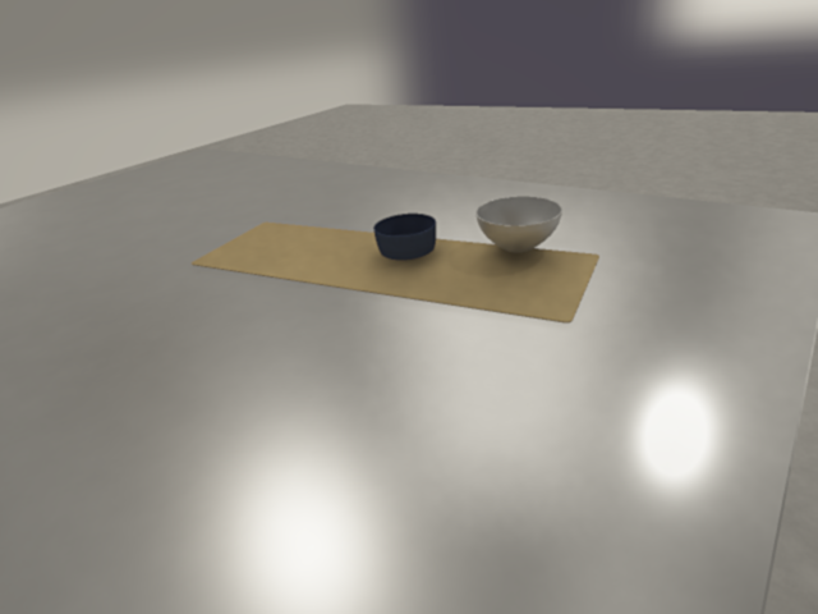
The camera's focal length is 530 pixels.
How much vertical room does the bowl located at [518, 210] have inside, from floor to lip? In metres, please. 0.059 metres
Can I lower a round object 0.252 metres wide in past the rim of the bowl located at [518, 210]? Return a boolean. False
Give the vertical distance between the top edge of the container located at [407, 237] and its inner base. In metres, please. 0.034 metres
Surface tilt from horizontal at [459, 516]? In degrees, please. 0°
